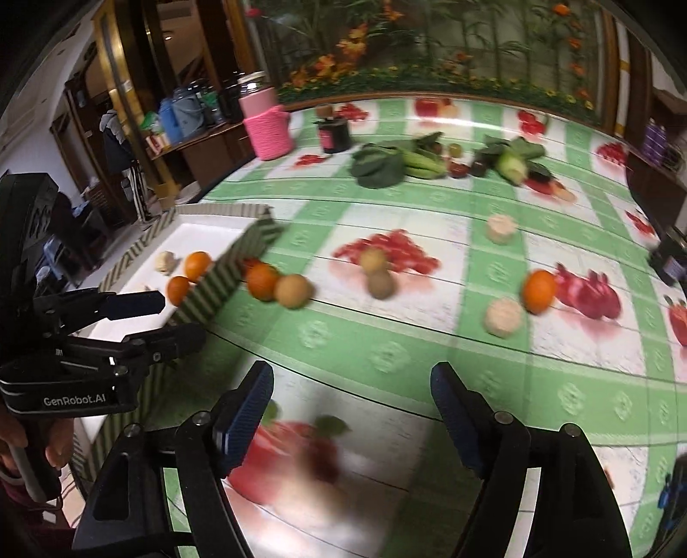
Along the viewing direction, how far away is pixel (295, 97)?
I'd say 107.2 centimeters.
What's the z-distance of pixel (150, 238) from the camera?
About 30.7 centimeters from the camera.
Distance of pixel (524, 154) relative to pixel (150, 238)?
~56.5 centimeters
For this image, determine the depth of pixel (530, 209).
About 24.7 centimeters.
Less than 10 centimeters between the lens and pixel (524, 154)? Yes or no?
no
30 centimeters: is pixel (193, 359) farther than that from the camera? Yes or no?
no
